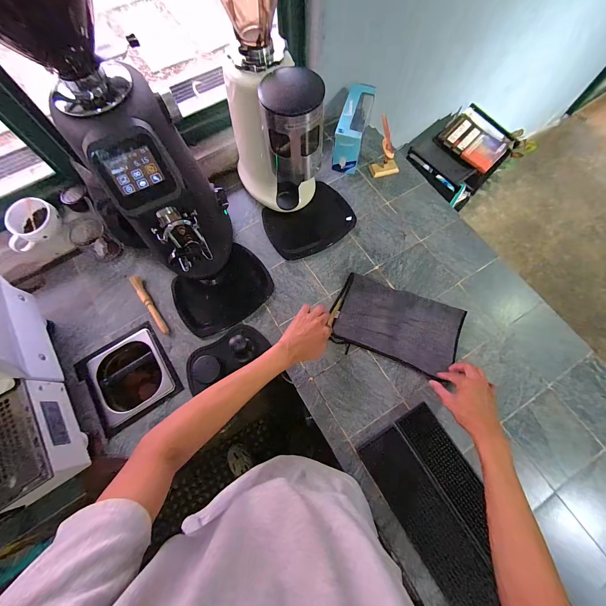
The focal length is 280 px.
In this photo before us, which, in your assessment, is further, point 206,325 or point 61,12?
point 206,325

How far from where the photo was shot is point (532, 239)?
186.5cm

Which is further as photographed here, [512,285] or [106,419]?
[512,285]

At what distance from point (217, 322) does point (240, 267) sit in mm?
157

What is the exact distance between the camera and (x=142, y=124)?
431 millimetres

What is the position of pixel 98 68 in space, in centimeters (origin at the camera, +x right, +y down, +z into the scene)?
(-30.0, -34.3, 41.2)

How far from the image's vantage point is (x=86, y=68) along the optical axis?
400 mm

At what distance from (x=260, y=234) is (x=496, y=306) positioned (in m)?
0.65

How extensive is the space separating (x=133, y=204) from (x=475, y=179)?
1.54 metres

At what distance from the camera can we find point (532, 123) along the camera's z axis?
6.678 ft

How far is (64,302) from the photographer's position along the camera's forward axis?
752 millimetres

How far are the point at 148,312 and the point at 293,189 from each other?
48.5 cm

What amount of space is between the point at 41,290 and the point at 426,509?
1.09 metres

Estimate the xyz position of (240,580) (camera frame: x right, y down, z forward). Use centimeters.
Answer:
(-6.1, 27.0, 27.8)

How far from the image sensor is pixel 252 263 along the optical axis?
76.4cm

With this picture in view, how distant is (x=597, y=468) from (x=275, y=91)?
3.262 feet

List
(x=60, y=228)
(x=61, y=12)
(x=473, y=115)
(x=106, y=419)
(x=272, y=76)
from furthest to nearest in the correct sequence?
1. (x=473, y=115)
2. (x=60, y=228)
3. (x=106, y=419)
4. (x=272, y=76)
5. (x=61, y=12)

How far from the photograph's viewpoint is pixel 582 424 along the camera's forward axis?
0.63 m

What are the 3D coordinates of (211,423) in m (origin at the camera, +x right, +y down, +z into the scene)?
(-0.147, 0.190, 0.452)

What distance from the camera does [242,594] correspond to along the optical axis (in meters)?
0.26

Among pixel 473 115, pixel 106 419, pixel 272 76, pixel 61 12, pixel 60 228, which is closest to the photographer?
pixel 61 12

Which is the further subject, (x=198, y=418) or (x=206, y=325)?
(x=206, y=325)

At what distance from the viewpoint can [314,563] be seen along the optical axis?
12.36 inches
